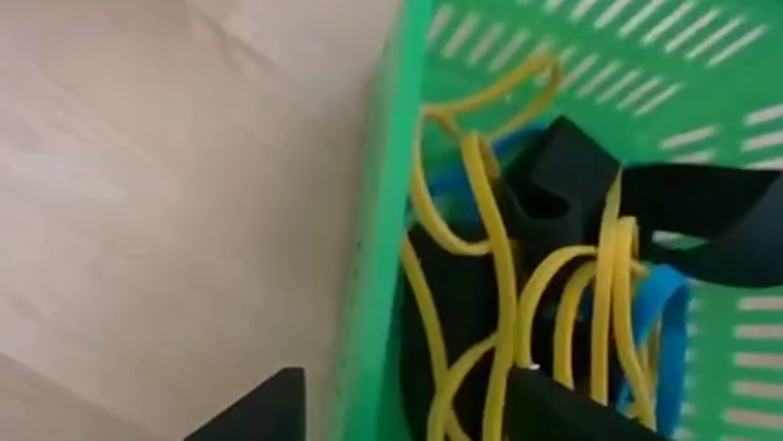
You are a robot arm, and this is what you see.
finger alignment to the green basket at pixel [598, 243] - right by 4.5 cm, then up by 1.9 cm
end effector advance needed to reach the green basket at pixel [598, 243] - 3.6 cm
